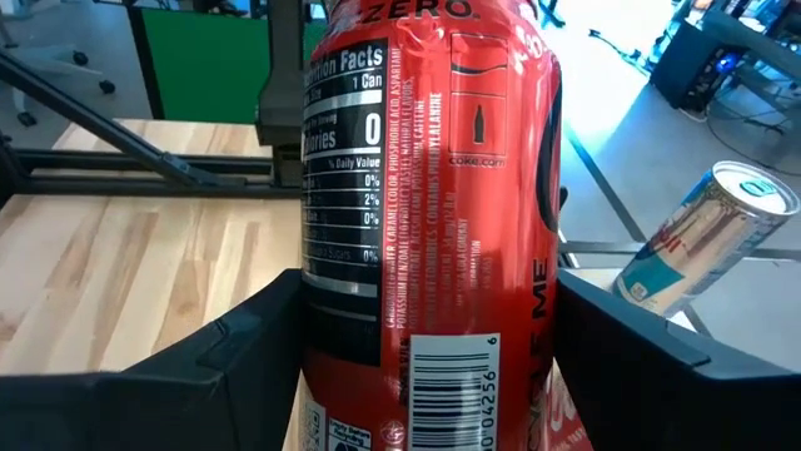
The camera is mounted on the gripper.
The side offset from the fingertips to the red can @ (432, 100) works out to 4 millimeters left.
